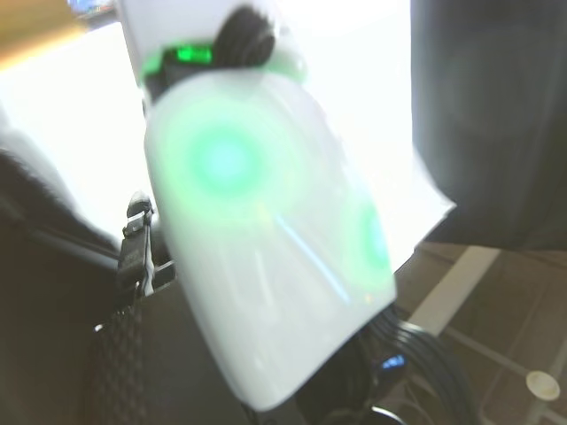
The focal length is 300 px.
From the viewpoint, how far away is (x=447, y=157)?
662 mm

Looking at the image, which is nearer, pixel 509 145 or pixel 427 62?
pixel 427 62

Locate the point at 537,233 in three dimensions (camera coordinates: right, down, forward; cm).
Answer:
(75.3, -1.5, 88.4)

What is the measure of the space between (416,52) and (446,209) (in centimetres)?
38.1

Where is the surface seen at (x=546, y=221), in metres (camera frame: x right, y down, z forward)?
(0.756, -0.049, 0.856)

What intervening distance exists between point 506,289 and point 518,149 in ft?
5.941

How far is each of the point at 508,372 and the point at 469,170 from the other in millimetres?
1709

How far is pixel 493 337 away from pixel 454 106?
1.885 metres

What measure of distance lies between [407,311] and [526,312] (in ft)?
2.699

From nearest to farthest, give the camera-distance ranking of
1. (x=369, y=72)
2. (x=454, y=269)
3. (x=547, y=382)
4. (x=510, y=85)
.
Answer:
(x=369, y=72), (x=510, y=85), (x=547, y=382), (x=454, y=269)

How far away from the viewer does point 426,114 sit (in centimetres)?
58.8

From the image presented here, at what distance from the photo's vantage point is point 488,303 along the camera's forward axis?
6.723 ft

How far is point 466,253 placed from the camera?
2.247 metres

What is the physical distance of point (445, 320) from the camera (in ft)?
6.340

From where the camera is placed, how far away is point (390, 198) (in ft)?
2.093

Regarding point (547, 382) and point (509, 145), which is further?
point (547, 382)

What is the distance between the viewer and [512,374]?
1745mm

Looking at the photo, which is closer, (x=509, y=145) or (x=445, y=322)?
(x=509, y=145)

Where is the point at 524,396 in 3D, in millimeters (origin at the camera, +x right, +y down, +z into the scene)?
(1345, 925, 1661)

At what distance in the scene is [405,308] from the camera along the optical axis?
2.060 metres

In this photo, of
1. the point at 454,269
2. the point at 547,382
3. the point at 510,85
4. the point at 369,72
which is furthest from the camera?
the point at 454,269

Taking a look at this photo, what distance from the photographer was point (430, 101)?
0.569 meters

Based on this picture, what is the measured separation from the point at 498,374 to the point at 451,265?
31.34 inches
